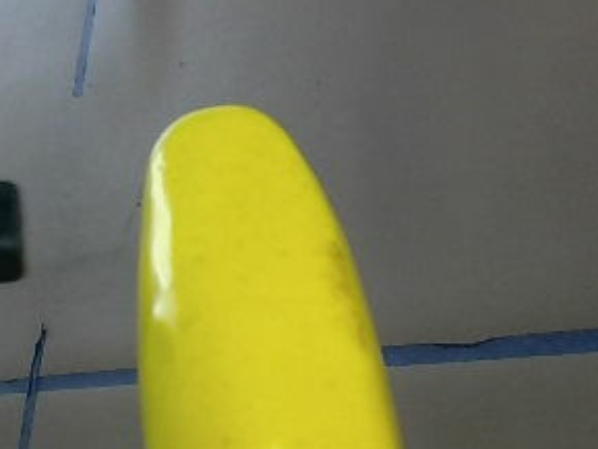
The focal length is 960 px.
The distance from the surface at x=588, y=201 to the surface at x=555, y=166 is 24 mm.
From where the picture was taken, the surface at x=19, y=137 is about 705 mm away.
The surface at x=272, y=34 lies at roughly 576 mm from the camera.
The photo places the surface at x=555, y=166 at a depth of 434 mm.
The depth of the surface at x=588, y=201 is 419 mm.
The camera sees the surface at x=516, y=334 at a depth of 416 mm.
